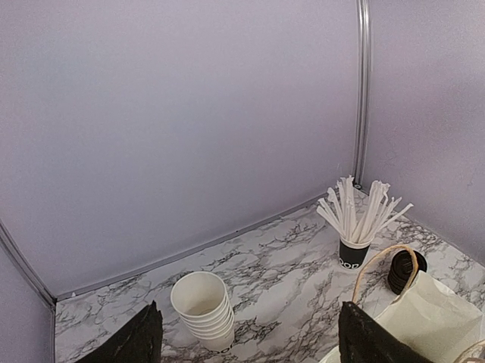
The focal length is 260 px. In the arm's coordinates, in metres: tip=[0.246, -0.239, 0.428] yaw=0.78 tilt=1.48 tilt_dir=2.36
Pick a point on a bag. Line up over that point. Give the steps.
Bag: at (428, 318)
Going straight down, the gripper lands: below the picture
Error right in the picture ≈ 0.230 m
Error up in the picture ≈ 0.080 m
Picture right, in the arm's axes = (cos(yaw), sin(yaw)) = (cos(0.78), sin(0.78)) = (0.711, 0.703)
Picture up, in the arm's axes = (-sin(yaw), cos(yaw)) = (-0.703, 0.711)
Move = error right × picture right + error up × picture up = 0.230 × (0.711, 0.703) + 0.080 × (-0.703, 0.711) = (0.107, 0.219) m
New position = tip + move = (0.246, -0.239) + (0.107, 0.219) = (0.353, -0.020) m
Length of the move = √(0.107² + 0.219²) = 0.244 m
Lined up before the move (within 0.02 m)? 0.244 ≥ 0.02, so no
